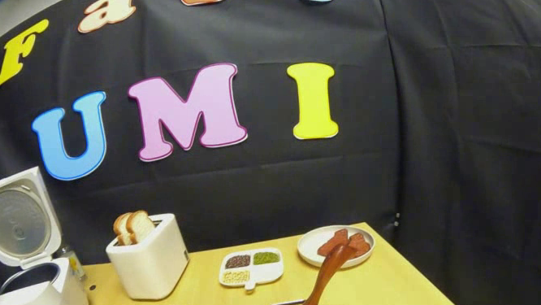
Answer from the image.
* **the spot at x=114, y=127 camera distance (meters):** 0.735
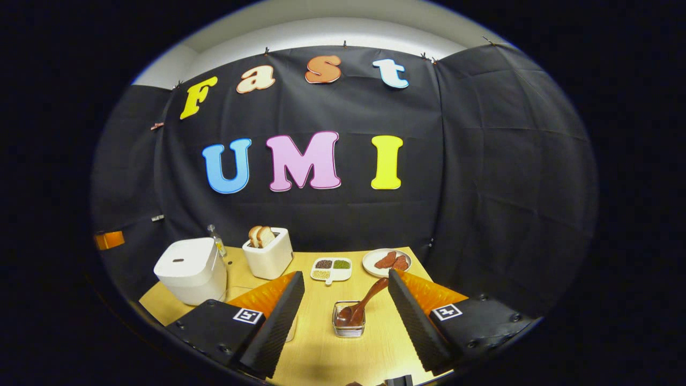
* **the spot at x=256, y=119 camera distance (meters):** 0.700
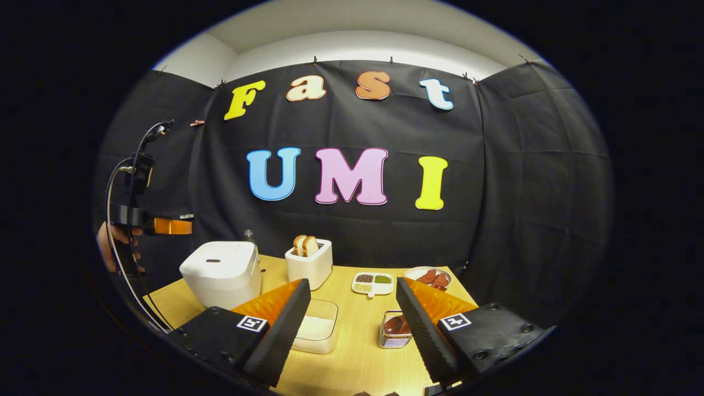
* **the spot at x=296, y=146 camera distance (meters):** 0.813
